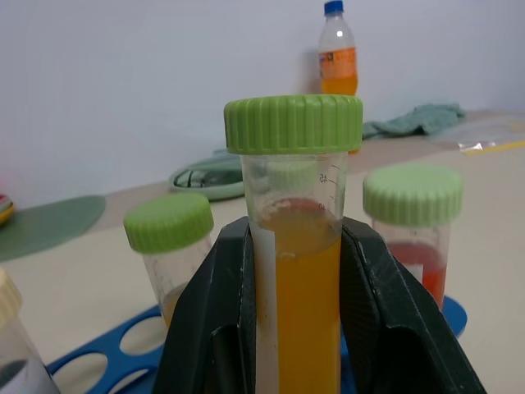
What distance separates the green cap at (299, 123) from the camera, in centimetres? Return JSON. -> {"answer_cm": 6.9}
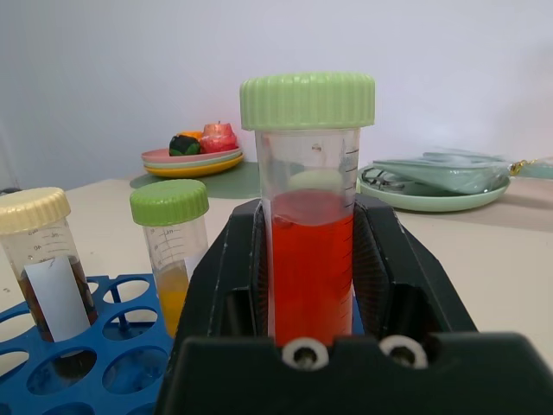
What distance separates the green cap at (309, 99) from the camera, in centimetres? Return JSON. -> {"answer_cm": 6.8}
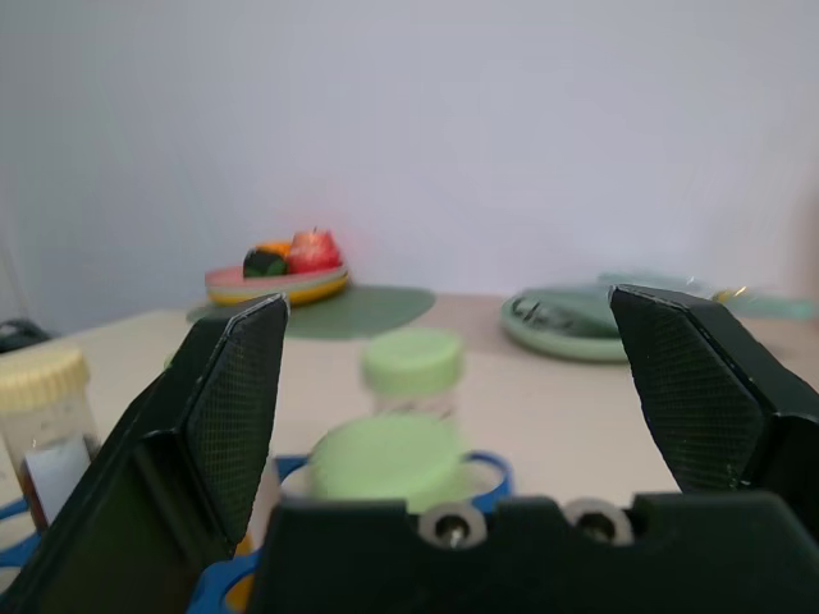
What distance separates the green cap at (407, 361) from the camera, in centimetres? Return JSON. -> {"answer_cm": 16.0}
